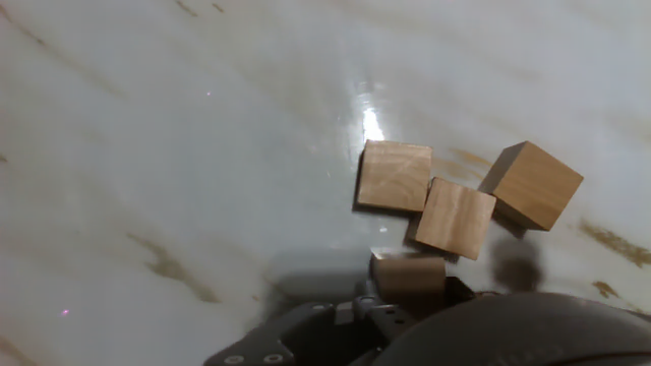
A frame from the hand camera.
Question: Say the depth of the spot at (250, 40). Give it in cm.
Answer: 23.7

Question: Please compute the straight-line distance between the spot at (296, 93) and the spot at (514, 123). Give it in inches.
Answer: 4.4

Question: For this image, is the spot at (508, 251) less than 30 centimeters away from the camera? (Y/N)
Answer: Y

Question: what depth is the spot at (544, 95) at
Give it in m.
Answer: 0.237

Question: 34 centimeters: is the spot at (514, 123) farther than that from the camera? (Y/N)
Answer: N

